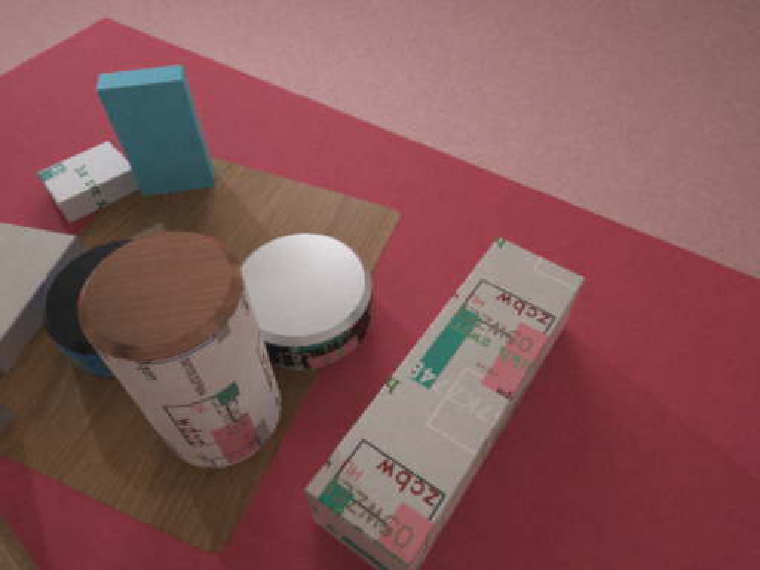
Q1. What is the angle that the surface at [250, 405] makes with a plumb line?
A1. 0 degrees.

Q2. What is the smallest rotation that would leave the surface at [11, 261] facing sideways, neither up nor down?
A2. 90 degrees.

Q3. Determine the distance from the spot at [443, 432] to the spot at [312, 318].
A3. 10 cm.

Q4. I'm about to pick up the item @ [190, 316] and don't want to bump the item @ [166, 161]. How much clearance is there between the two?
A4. 16 cm.

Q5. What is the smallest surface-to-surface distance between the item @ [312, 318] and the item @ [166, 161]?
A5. 10 cm.

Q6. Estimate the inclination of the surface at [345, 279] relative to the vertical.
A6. 90 degrees.

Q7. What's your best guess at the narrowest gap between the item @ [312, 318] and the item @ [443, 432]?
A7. 4 cm.

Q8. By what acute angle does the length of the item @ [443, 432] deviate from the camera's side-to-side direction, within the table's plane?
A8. 55 degrees.

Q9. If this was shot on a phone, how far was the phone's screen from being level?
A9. 37 degrees.

